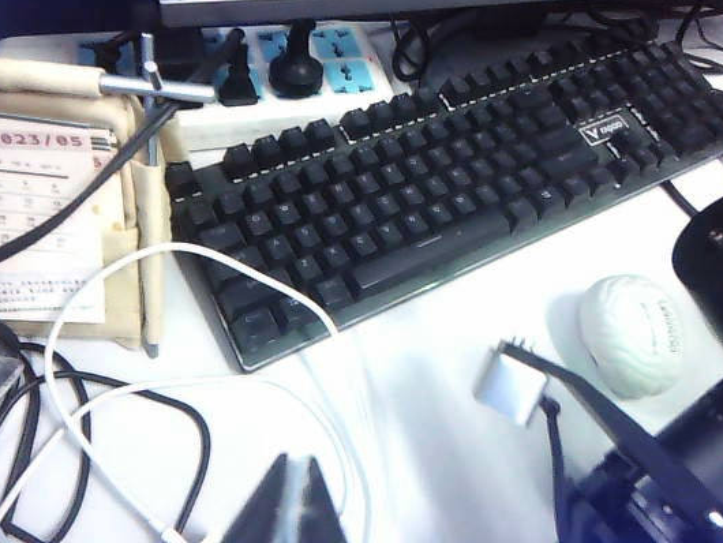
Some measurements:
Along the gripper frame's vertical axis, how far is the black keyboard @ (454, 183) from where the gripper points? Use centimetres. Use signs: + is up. -10.0
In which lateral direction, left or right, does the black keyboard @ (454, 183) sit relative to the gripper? right
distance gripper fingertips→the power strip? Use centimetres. 35.1
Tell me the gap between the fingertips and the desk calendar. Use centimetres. 25.7
